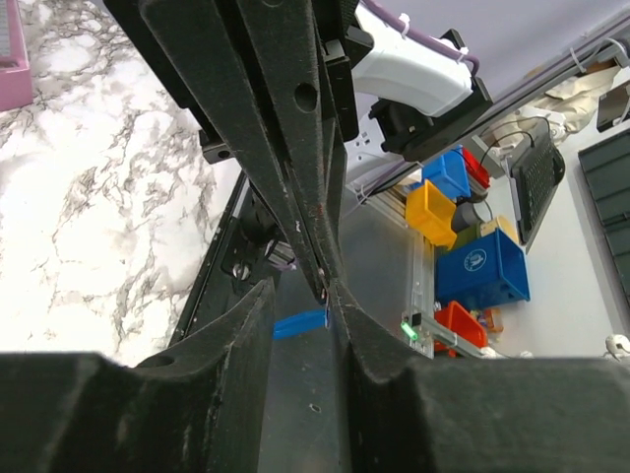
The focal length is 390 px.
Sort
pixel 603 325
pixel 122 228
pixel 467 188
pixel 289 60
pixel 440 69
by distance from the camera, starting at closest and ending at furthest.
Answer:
pixel 289 60, pixel 440 69, pixel 122 228, pixel 467 188, pixel 603 325

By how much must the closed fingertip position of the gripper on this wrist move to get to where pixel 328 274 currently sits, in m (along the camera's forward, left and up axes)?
(0.005, -0.011, 0.005)

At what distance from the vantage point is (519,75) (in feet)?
2.299

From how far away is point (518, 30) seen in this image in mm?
642

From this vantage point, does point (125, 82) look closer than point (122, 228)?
No

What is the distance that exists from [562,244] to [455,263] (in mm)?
633

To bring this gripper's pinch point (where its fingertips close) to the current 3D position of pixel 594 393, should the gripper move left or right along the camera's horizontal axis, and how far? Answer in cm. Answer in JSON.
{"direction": "right", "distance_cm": 2.9}

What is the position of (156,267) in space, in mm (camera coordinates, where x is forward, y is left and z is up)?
(585, 246, -40)

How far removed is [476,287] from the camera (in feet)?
7.555

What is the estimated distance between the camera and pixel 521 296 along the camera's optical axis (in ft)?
7.371

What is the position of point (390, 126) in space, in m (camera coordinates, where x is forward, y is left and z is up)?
(0.472, -0.089, 0.140)

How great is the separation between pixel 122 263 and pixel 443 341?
72.7 cm

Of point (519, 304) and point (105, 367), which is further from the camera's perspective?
point (519, 304)

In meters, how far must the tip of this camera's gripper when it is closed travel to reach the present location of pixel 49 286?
0.478

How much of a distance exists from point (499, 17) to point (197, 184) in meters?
0.586

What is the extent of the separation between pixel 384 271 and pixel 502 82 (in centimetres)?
47.3

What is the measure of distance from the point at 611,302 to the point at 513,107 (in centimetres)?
183.0

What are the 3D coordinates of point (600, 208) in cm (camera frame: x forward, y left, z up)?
(224.4, -166.8, 19.3)

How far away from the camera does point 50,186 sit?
0.531m

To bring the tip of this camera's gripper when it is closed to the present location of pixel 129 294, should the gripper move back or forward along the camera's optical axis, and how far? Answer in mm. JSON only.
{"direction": "forward", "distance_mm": 397}

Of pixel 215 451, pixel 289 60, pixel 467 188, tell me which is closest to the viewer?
pixel 215 451

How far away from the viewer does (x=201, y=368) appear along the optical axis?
2.68 inches

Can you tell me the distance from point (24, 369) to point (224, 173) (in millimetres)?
736

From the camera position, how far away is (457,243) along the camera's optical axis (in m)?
2.744

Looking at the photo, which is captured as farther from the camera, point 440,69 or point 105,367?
point 440,69

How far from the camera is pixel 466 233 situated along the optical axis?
9.090 ft

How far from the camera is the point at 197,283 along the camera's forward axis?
619mm
